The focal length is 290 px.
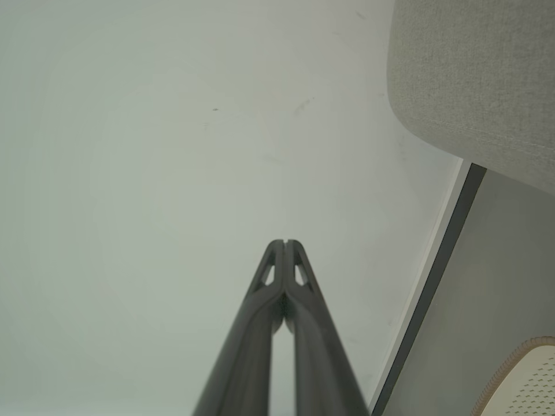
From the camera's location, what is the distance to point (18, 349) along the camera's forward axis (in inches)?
30.89

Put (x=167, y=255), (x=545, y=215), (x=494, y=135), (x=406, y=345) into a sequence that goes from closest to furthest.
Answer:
(x=494, y=135) < (x=545, y=215) < (x=167, y=255) < (x=406, y=345)

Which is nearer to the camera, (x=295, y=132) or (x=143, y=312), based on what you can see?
(x=295, y=132)

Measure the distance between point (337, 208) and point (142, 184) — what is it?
429 mm

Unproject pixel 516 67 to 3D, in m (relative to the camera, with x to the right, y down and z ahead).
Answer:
(0.156, -0.093, 0.178)

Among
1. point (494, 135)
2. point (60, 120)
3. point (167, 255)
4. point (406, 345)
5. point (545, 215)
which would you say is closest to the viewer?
point (494, 135)

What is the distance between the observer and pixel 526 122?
0.181 m

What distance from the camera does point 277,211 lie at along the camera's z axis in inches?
25.29

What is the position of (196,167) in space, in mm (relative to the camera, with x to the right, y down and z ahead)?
(-170, -83, 601)

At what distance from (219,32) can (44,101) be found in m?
0.353

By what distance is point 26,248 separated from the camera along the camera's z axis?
2.156 feet

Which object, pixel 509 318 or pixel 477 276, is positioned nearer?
pixel 509 318

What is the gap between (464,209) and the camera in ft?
2.106

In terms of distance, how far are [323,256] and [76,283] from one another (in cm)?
62.6

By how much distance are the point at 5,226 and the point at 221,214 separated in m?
0.489

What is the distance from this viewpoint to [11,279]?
27.17 inches

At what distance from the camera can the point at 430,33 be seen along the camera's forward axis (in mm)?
270

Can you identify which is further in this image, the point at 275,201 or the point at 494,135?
the point at 275,201

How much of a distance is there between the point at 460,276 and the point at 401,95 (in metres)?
0.536

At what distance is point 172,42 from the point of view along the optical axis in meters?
0.514

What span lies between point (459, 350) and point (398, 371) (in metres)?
0.294

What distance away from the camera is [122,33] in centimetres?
50.6

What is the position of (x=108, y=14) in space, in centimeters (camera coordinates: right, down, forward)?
(-28.4, -32.6, 49.4)
